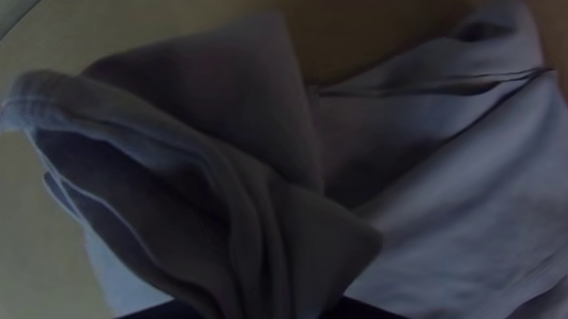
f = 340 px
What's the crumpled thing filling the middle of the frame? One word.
Fabric
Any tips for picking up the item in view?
Pinch one raised fold and lift slowly
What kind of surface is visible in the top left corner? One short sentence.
It's a plain, dull tan or olive surface, dimly lit.
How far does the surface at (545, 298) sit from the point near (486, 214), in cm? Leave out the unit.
7.6
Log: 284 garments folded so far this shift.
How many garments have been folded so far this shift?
284 garments
